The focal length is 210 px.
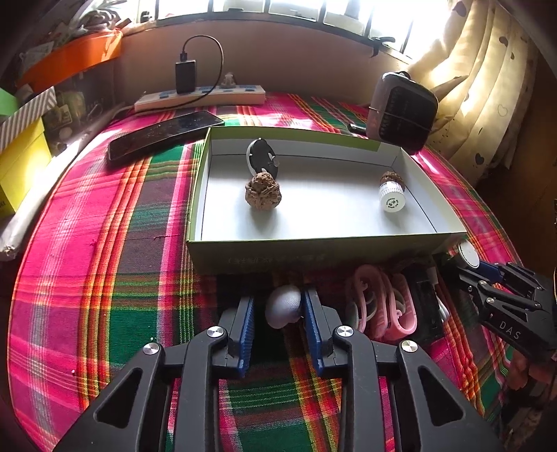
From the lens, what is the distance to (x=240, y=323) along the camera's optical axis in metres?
0.085

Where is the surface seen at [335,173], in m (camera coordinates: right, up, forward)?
(0.062, 0.069, 0.224)

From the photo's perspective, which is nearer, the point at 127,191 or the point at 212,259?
the point at 212,259

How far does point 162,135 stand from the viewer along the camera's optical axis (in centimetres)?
22.1

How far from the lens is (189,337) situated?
107 mm

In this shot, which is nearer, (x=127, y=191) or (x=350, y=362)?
(x=350, y=362)

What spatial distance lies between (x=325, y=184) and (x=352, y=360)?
17.6 centimetres

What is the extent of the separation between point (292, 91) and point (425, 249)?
0.516 m

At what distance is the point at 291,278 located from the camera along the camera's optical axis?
0.459 ft

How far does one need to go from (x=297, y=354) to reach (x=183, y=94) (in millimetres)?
433

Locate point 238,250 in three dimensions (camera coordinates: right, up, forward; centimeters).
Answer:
(-2.1, -0.8, 11.3)

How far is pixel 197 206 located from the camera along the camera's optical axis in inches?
5.20

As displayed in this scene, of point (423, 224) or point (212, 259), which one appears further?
point (423, 224)

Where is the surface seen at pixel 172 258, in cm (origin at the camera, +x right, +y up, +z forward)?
(-7.4, -1.6, 13.7)

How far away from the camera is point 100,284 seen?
0.367ft

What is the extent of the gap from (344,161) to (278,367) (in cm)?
23.1

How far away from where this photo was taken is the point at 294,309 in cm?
10.8

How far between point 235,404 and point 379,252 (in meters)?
0.133

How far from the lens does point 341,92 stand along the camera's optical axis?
484 millimetres

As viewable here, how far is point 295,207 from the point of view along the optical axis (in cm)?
18.1

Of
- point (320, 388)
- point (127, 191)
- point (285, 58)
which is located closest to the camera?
point (320, 388)

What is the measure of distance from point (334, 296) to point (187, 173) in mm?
175

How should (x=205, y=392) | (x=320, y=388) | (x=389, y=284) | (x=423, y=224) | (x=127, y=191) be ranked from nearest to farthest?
(x=205, y=392) → (x=320, y=388) → (x=389, y=284) → (x=127, y=191) → (x=423, y=224)
